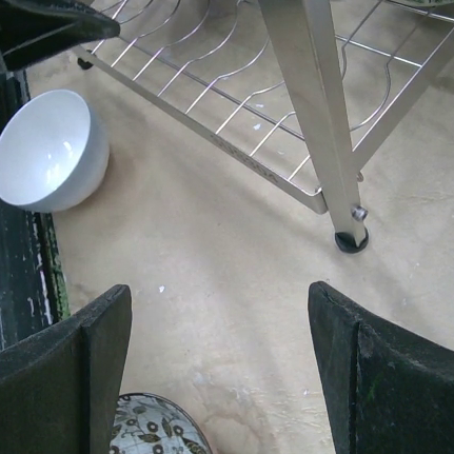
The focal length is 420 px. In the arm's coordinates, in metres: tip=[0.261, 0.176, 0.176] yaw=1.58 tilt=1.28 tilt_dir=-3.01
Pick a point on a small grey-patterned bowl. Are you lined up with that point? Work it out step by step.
Small grey-patterned bowl: at (160, 450)
Where the gripper would land if it went straight down: (310, 344)
Gap right in the picture ≈ -0.113 m
Gap up in the picture ≈ -0.071 m
Picture right, in the arm's axes = (cos(yaw), sin(yaw)) = (cos(1.58), sin(1.58)) = (-0.009, 1.000)
Picture up, in the arm's axes = (-sin(yaw), cos(yaw)) = (-1.000, -0.009)
Move = gap right × picture right + gap up × picture up = -0.113 × (-0.009, 1.000) + (-0.071) × (-1.000, -0.009) = (0.072, -0.112) m
Target = tip + move = (0.261, 0.176) + (0.072, -0.112) = (0.333, 0.064) m
Distance to move = √(0.072² + (-0.112)²) = 0.133 m
Lined up (within 0.02 m)? 0.133 ≥ 0.02, so no
